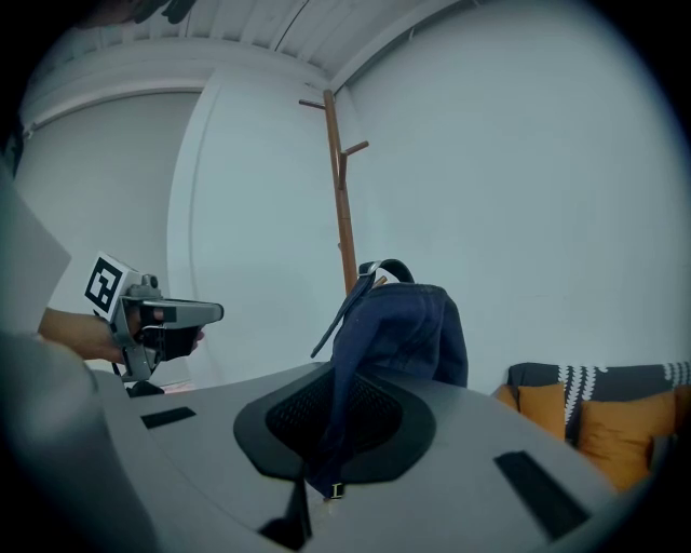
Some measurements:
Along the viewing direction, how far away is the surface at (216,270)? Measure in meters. 0.549 m.
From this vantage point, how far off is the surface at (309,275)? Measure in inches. 31.0 in.
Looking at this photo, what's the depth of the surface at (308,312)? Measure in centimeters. 77.8 cm.
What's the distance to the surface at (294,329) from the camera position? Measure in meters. 0.734 m.
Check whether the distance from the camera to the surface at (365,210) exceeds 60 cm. Yes.
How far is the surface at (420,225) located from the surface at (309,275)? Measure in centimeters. 58.5 cm.
